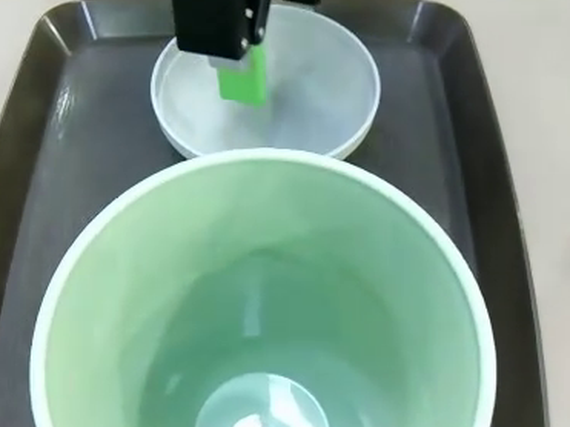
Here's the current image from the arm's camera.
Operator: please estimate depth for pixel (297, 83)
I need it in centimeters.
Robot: 31.7 cm
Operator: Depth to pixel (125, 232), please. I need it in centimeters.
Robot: 12.1 cm
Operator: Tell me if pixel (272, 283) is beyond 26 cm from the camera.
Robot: Nope
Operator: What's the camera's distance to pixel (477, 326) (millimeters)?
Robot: 102 mm
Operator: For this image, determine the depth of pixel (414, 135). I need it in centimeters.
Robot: 32.7 cm
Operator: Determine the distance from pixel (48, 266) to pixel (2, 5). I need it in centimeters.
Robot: 25.4 cm
